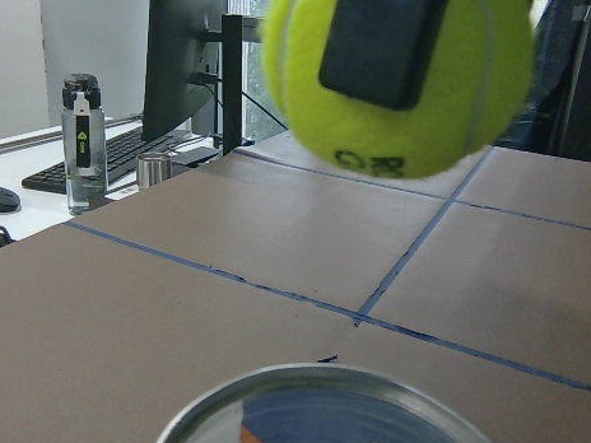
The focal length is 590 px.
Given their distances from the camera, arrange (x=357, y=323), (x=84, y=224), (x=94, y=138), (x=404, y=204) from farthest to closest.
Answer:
(x=94, y=138) > (x=404, y=204) > (x=84, y=224) > (x=357, y=323)

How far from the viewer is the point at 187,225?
0.760m

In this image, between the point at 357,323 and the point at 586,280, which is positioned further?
the point at 586,280

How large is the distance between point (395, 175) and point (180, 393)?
0.301 m

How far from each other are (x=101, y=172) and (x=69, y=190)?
0.203 feet

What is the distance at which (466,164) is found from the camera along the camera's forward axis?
1.115 metres

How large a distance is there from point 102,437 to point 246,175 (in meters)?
0.608

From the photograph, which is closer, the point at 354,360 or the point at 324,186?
the point at 354,360

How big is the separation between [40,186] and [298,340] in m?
0.778

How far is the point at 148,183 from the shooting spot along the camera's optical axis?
3.156 ft

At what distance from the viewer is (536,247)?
2.534 ft

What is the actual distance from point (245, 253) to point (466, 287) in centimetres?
25.2

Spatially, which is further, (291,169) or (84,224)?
(291,169)

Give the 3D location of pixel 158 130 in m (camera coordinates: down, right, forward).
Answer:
(-0.158, -0.237, 1.018)

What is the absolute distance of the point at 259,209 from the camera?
834 millimetres

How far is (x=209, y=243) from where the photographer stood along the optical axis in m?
0.715

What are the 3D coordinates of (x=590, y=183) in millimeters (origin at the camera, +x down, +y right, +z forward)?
(-66, 515, 1048)

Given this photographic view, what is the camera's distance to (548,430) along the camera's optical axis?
0.450 meters

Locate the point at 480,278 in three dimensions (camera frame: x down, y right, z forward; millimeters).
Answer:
(64, 210, 679)

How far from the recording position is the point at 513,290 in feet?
2.149

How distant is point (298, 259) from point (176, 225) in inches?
6.82

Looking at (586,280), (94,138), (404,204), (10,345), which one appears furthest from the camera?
(94,138)

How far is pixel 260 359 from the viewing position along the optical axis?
1.662 feet
